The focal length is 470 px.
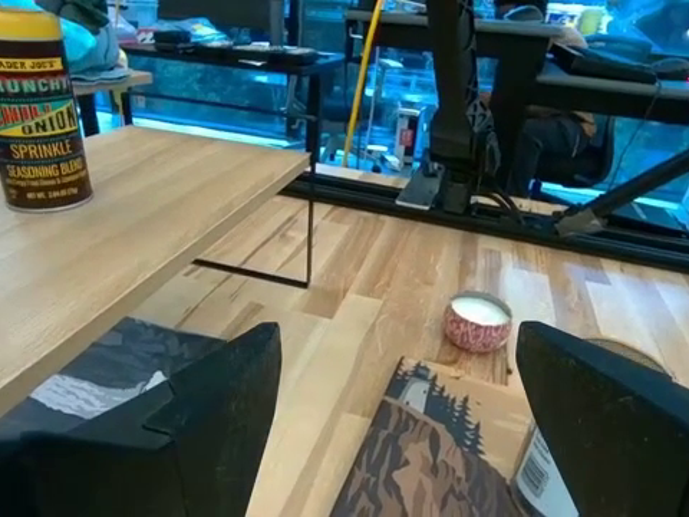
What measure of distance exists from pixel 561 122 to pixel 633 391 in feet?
6.348

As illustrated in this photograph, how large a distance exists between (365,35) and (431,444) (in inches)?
36.31

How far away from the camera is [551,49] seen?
3.155 feet

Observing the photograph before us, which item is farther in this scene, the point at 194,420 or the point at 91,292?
the point at 91,292

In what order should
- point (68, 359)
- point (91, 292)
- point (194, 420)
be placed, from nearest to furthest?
point (194, 420)
point (68, 359)
point (91, 292)

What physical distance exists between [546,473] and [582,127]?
1797 millimetres

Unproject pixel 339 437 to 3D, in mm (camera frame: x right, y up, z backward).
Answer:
(-4, -127, -329)

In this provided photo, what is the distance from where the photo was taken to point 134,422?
0.061 metres

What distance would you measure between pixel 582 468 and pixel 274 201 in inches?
25.74

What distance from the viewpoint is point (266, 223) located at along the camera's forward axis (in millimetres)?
636

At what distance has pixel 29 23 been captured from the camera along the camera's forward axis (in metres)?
0.247

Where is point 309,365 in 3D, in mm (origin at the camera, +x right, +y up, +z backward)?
(-30, -91, -394)

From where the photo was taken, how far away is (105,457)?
0.046m

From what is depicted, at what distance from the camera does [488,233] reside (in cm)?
66.2

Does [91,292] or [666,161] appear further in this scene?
[666,161]

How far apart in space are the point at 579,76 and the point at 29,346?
3.302 feet

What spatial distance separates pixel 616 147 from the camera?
1.861 metres

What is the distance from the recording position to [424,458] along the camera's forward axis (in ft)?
1.022

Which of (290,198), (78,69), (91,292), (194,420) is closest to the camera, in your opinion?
(194,420)

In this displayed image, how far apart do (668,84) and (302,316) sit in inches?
34.26

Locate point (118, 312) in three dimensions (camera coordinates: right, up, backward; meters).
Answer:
(-0.103, -0.025, -0.211)

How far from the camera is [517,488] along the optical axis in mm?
285

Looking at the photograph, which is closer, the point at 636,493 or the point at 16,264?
the point at 636,493
